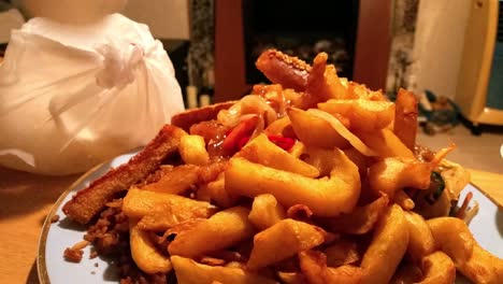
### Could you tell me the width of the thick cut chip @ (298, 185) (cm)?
1.5 centimeters

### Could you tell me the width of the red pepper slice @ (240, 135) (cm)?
1.1 centimeters

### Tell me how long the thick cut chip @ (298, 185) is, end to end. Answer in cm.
6.8 centimeters

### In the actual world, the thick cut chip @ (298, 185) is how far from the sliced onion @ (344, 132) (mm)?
40 millimeters

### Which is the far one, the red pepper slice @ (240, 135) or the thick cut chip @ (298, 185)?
The red pepper slice

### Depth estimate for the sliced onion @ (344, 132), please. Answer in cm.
41.8 centimeters

